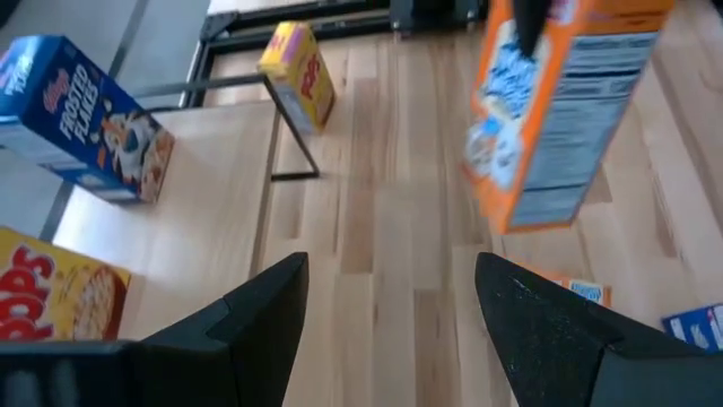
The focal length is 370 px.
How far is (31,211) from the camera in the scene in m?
1.70

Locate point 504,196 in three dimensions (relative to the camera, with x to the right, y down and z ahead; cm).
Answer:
(7.5, -0.6, 19.5)

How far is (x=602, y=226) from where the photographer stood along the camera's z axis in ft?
1.28

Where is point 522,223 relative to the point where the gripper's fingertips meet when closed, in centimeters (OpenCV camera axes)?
(7.6, -1.0, 8.9)

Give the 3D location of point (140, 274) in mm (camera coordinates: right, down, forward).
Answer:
(-182, 55, 296)

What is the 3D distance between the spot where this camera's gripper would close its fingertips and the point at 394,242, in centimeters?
31.7

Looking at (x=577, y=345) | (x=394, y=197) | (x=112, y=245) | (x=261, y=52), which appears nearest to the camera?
(x=577, y=345)

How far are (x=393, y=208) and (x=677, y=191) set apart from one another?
30.7cm

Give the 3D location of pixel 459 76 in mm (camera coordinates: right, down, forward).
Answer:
(133, -181, 508)

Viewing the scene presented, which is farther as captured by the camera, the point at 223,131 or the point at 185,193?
the point at 223,131

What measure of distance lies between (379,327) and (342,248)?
0.10 metres

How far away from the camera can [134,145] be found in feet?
0.99

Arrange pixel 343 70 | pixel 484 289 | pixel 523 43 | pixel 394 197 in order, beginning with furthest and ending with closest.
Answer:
pixel 343 70 > pixel 394 197 > pixel 523 43 > pixel 484 289

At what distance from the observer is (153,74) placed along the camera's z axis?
1.96 meters

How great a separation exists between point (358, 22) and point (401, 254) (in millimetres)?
377

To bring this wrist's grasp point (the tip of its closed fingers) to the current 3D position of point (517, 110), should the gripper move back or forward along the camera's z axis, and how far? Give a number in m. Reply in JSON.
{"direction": "forward", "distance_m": 0.068}

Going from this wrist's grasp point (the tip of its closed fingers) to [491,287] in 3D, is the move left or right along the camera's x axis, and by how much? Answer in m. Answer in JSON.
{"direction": "right", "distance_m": 0.023}

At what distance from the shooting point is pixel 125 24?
2208mm

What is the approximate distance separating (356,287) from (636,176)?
0.34m

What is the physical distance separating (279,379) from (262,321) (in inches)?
0.80

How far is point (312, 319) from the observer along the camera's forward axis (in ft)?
1.33

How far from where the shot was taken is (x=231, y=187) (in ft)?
1.04

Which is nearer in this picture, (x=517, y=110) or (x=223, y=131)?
(x=517, y=110)

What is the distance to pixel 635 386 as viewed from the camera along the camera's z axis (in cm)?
5.2

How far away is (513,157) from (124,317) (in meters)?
0.30

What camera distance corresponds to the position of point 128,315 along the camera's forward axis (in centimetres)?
28.3

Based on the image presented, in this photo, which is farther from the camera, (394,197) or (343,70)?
(343,70)
